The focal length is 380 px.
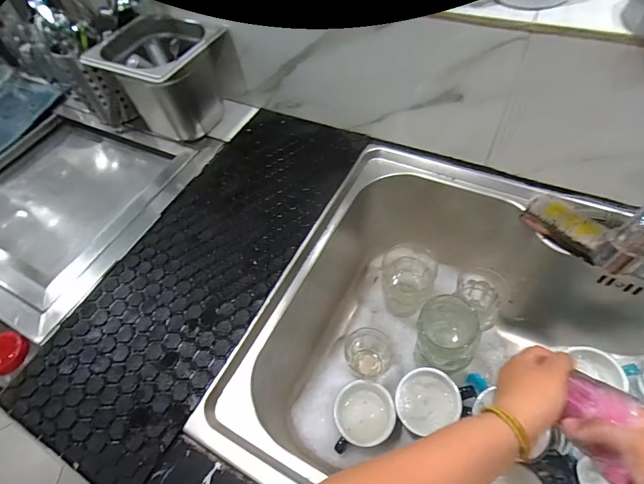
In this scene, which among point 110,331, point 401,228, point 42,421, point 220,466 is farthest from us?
point 401,228

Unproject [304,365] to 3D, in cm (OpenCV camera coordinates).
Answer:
(-2.8, 20.1, 61.8)

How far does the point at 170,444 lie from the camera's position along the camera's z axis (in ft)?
1.292

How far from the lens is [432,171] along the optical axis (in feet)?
1.955

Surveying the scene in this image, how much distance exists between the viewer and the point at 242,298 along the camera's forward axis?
48.0cm

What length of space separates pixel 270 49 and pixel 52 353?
0.598 m

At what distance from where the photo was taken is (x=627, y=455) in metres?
0.315

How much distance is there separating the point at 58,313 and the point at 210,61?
463 mm

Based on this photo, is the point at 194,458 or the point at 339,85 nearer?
the point at 194,458

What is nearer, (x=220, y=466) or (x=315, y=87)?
(x=220, y=466)

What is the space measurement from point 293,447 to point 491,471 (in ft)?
1.039

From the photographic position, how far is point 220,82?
0.687 meters

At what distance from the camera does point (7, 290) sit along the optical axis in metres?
0.544

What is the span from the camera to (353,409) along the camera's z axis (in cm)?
57.8

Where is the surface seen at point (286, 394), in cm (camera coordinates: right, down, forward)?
(-5.5, 23.6, 58.4)

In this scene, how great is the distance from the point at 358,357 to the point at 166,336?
31.3cm

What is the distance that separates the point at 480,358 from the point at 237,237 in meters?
0.448

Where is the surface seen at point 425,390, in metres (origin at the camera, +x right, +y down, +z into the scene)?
(0.153, 0.217, 0.554)

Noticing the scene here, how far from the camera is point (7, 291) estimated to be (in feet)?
1.783

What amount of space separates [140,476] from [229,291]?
21.4cm

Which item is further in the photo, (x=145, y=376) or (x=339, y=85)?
(x=339, y=85)

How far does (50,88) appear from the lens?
34.78 inches

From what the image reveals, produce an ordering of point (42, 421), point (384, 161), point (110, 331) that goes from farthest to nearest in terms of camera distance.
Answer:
point (384, 161) > point (110, 331) > point (42, 421)
